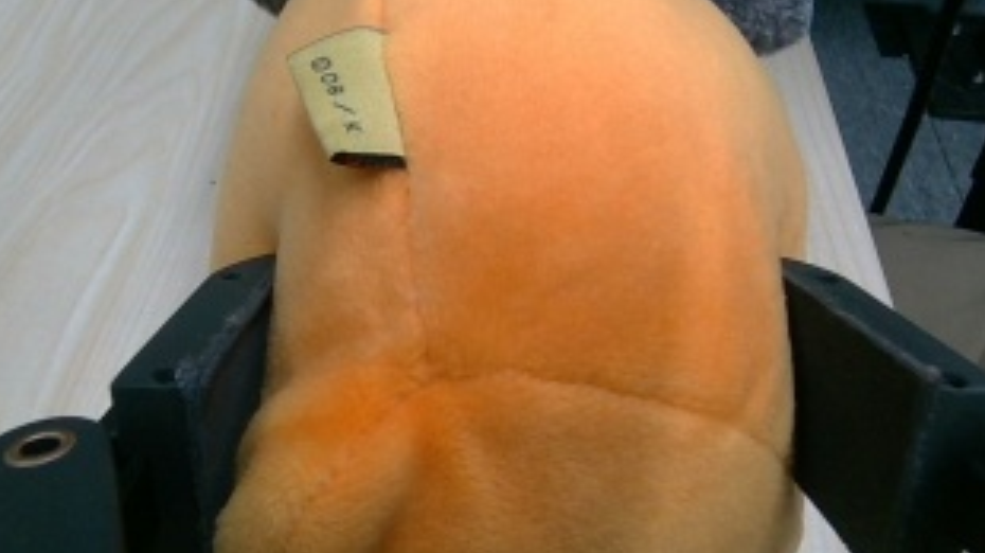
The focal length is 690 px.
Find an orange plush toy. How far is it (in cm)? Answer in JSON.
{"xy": [516, 176], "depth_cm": 7.2}
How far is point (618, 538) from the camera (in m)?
0.07
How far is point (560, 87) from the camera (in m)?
0.07
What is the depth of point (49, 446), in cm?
6.5
